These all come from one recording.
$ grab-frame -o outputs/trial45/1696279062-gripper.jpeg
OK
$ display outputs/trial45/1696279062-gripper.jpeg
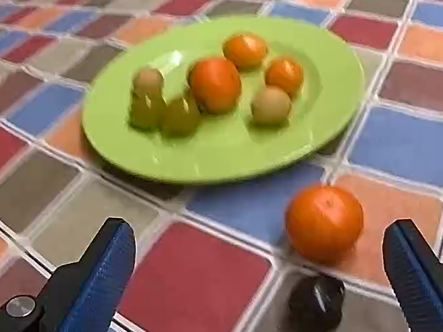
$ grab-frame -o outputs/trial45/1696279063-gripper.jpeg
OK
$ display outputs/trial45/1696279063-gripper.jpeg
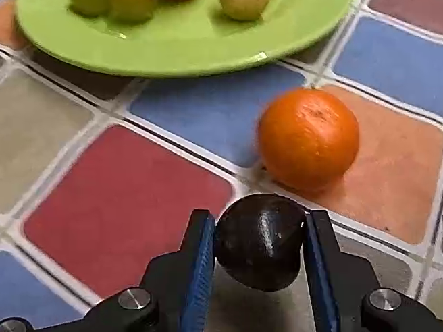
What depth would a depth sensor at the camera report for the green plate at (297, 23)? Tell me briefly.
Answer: The scene depth at the green plate at (297, 23) is 21.7cm.
